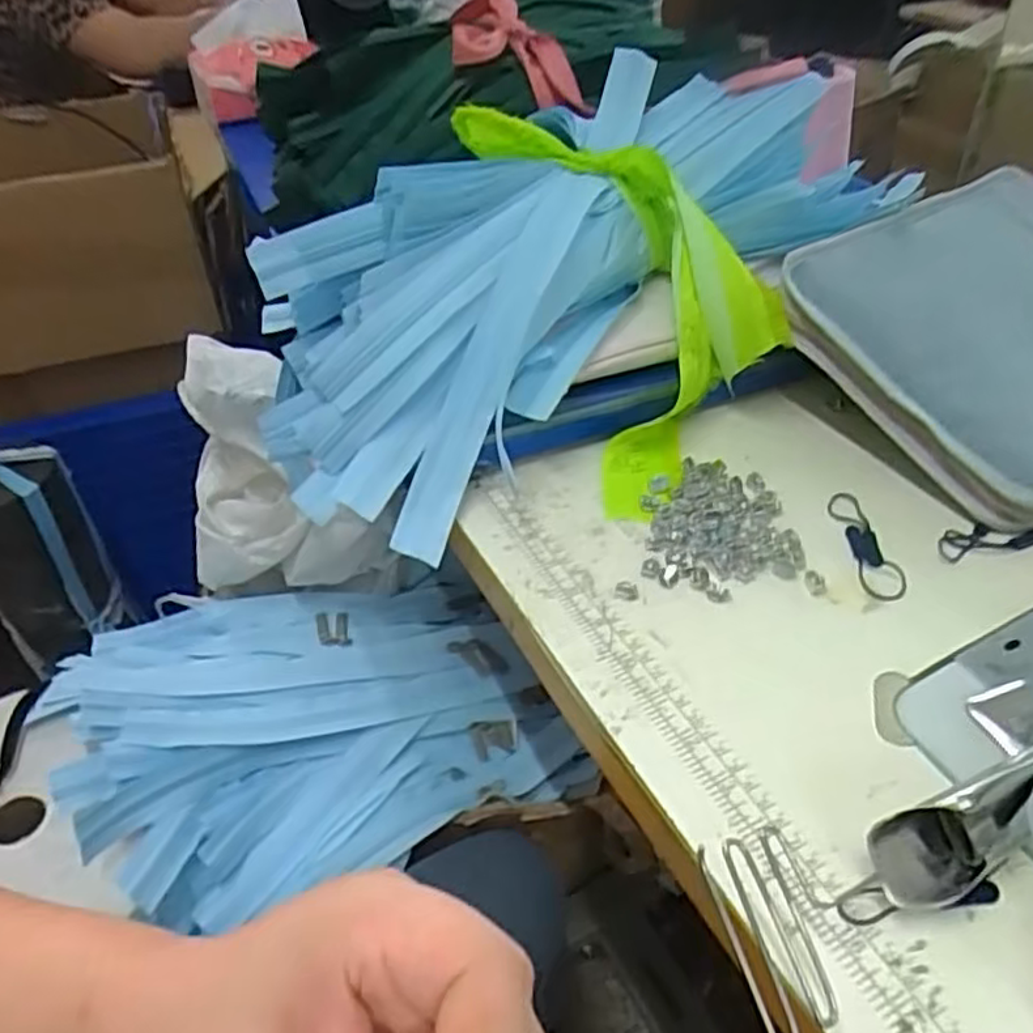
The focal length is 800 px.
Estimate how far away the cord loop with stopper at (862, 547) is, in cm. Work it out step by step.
Endpoints: (830, 497), (896, 601)
Real size ≈ 7.3 cm
Size in the image = √((896 − 830)² + (601 − 497)²) = 123 px
Depth = focal length × real size / size in the image = 800 × 7.3 / 123 = 47.5 cm
